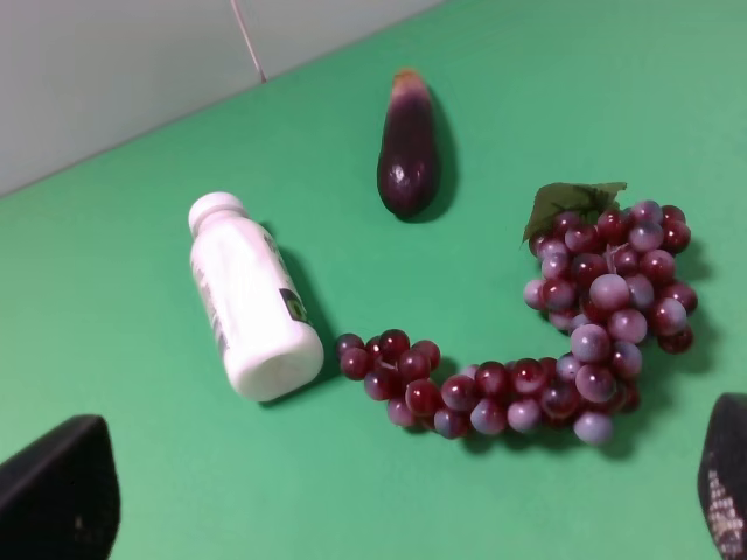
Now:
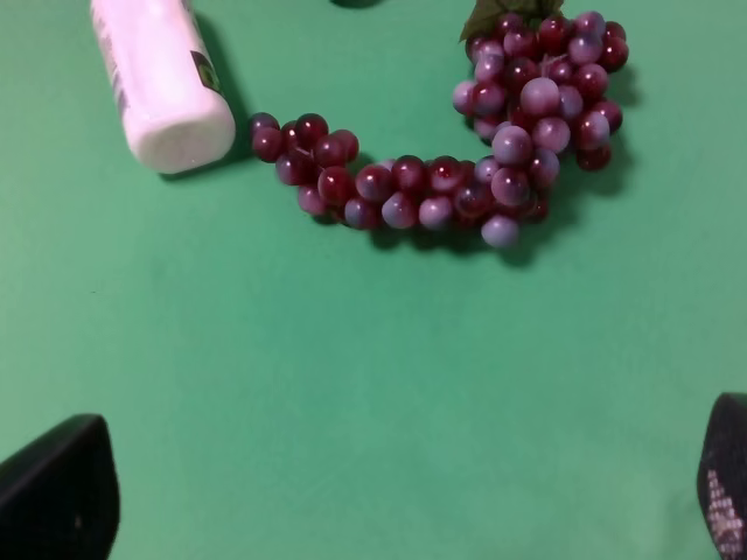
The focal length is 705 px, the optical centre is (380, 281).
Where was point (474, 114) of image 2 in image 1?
[548, 310]
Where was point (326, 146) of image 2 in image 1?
[409, 360]
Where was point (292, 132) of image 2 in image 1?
[376, 348]
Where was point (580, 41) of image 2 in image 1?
[640, 231]
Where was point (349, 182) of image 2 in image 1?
[435, 394]
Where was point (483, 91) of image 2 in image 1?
[553, 289]
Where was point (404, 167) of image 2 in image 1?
[486, 374]
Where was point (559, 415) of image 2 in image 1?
out of view
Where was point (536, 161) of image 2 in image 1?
[617, 355]
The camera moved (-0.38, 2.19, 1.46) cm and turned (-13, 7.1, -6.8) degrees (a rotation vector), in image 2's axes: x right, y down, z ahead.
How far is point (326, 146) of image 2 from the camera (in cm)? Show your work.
Same point in image 1: (409, 360)
Lens distortion: small
Corrected for the turn = (409, 360) rotated by (13, -7.1, 6.8) degrees = (321, 197)
Disparity in y = 197 - 146 = 51 px
Pixels from centre = 197 - 281 = -84 px
Depth = (focal length × move down - pixels from centre × move ahead) / disparity = (705 × 2.19 - (-84) × 1.46) / 51 = (1543.95 - (-122.64)) / 51 = 1666.59 / 51 = 32.7 cm
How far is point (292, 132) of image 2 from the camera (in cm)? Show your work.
Same point in image 1: (376, 348)
Lens distortion: small
Corrected for the turn = (376, 348) rotated by (13, -7.1, 6.8) degrees = (289, 181)
Disparity in y = 181 - 132 = 49 px
Pixels from centre = 181 - 281 = -100 px
Depth = (focal length × move down - pixels from centre × move ahead) / disparity = (705 × 2.19 - (-100) × 1.46) / 49 = (1543.95 - (-146)) / 49 = 1689.95 / 49 = 34.5 cm
